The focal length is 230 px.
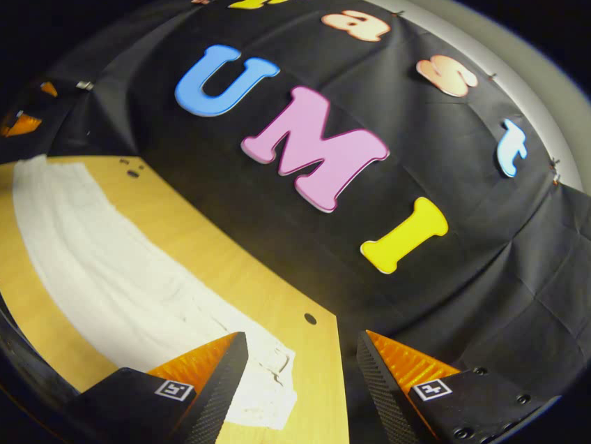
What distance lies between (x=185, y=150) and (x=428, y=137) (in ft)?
2.693

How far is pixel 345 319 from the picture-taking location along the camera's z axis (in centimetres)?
84.2

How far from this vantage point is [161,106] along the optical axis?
62.7 centimetres

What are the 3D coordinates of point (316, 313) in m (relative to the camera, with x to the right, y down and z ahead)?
(0.080, 0.389, 0.777)

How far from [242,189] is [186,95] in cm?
46.4

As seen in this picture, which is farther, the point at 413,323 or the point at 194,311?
the point at 413,323

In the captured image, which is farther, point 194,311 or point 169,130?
point 169,130

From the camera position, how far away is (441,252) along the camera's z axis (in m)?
0.642

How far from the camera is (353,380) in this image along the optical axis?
65.9 cm

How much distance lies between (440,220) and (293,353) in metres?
0.613

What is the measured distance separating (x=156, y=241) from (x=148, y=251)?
0.215 feet

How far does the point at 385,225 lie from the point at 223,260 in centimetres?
53.2

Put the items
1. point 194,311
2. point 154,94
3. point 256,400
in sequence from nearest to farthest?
point 256,400, point 194,311, point 154,94

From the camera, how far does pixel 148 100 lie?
604mm

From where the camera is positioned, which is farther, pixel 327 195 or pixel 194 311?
pixel 327 195

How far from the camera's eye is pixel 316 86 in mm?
563

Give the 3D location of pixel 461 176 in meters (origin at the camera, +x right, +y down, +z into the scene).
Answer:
(0.515, -0.172, 0.549)

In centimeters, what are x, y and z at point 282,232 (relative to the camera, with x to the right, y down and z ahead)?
(-4.4, 4.2, 76.2)

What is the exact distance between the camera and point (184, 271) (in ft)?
1.652

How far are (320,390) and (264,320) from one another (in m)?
0.264

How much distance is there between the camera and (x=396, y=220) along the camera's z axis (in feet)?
2.102

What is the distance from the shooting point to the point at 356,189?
0.637 metres

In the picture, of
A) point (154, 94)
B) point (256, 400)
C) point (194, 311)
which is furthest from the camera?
point (154, 94)
